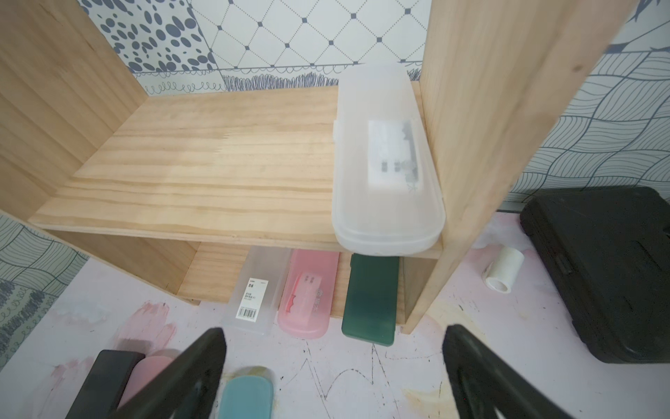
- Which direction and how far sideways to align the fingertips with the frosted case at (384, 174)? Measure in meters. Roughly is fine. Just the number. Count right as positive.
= 0.04
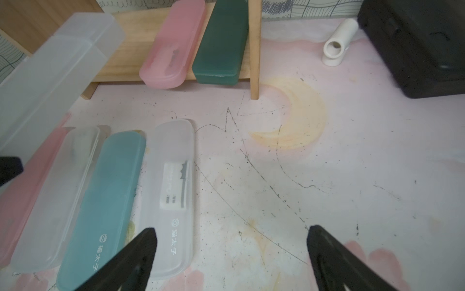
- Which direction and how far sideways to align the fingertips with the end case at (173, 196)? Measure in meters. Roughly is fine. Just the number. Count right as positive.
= -0.09
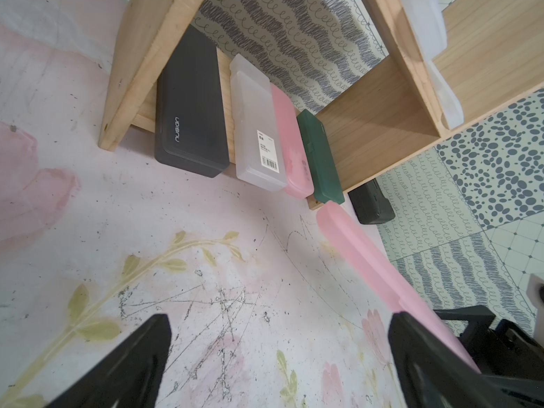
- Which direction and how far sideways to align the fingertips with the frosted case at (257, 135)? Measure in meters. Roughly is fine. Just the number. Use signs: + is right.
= -0.03
